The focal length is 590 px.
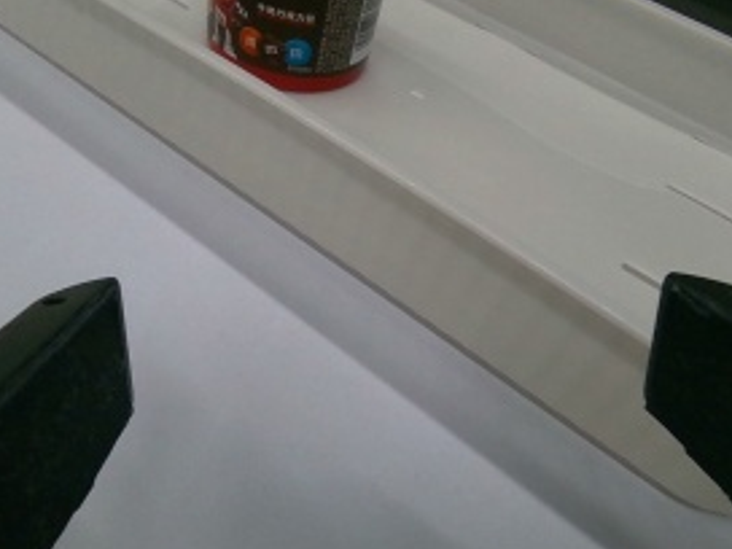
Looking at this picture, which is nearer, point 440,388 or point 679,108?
point 440,388

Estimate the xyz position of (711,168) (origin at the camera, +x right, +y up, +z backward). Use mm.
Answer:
(148, 46, -256)

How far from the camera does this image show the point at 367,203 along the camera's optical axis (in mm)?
146

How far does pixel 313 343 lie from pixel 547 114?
0.162m

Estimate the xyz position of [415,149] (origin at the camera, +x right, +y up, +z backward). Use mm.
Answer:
(18, 46, -212)

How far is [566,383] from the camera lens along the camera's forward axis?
0.142 metres

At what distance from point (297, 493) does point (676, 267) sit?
0.152 m

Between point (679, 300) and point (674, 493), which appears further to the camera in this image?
point (674, 493)

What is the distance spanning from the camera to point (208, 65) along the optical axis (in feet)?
0.492

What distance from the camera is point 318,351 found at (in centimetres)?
14.9

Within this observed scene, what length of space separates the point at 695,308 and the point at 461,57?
0.212 metres

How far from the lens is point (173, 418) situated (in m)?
0.128

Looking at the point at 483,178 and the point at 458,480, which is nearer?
the point at 458,480

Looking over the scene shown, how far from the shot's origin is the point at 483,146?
22.4 centimetres

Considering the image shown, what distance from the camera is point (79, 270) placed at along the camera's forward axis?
0.147m

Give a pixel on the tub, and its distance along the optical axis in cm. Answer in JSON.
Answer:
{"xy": [300, 9], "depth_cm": 19.2}

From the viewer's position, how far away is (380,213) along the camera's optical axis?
0.477 feet

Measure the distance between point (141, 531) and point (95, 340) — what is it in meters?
0.055
